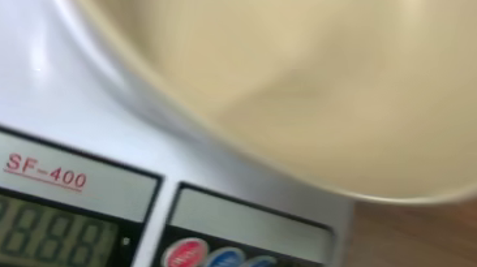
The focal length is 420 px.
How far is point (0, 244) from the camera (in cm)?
12.4
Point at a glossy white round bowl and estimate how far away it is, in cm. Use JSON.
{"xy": [369, 33], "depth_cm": 16.6}
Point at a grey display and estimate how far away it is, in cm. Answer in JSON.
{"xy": [11, 240], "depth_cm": 12.5}
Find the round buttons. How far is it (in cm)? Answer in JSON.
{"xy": [215, 263], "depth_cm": 15.2}
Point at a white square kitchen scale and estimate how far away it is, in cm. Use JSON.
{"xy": [18, 73], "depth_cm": 12.7}
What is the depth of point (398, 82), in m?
0.159
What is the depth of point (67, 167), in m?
0.131
